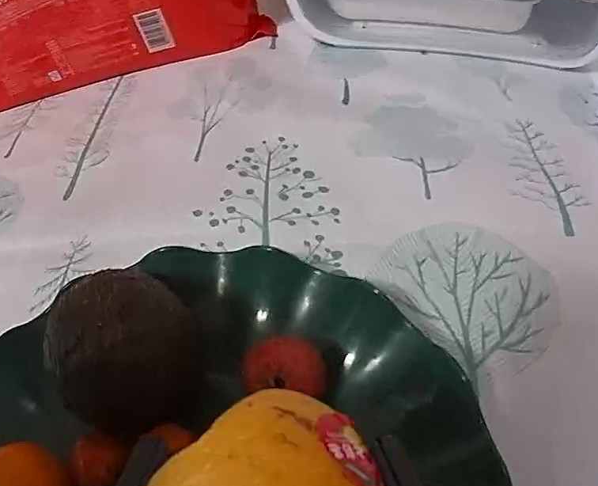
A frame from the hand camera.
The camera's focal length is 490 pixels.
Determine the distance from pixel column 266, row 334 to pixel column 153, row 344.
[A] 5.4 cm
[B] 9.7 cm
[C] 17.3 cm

A

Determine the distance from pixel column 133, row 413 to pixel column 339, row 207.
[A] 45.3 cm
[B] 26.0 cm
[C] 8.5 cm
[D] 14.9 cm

D

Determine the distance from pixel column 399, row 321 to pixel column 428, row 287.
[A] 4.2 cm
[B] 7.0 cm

A

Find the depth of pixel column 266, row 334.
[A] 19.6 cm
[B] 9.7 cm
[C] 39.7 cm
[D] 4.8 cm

A

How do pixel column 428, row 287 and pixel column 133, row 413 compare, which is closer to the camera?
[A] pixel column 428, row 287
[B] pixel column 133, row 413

B

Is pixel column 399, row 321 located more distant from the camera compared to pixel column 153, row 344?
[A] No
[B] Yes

B

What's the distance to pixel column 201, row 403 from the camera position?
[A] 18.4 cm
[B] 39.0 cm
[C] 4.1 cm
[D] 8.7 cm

A

